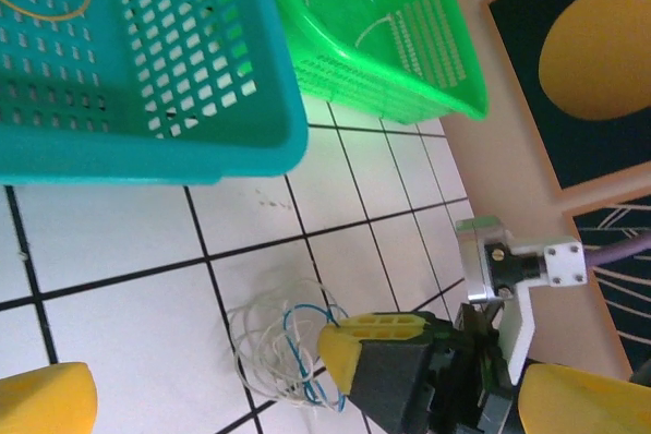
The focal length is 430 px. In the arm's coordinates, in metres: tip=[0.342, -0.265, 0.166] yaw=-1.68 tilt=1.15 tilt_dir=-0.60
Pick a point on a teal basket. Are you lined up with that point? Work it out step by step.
Teal basket: pixel (167, 84)
Spot straight below the gripper: (50, 417)
Error right in the image ≈ 0.004 m
Error up in the image ≈ 0.171 m
Image right, in the arm's axes = (cos(yaw), sin(yaw)) = (cos(-1.68), sin(-1.68)) = (-0.109, -0.994)
Image up, in the arm's axes = (-sin(yaw), cos(yaw)) = (0.994, -0.109)
Move = error right * image right + error up * image up = 0.004 * (-0.109, -0.994) + 0.171 * (0.994, -0.109) = (0.170, -0.023) m
Target = tip + move = (0.342, -0.265) + (0.170, -0.023) = (0.512, -0.288) m
Length of the move = sqrt(0.170^2 + (-0.023)^2) = 0.172 m
Lined up (within 0.02 m)? 0.172 >= 0.02, so no
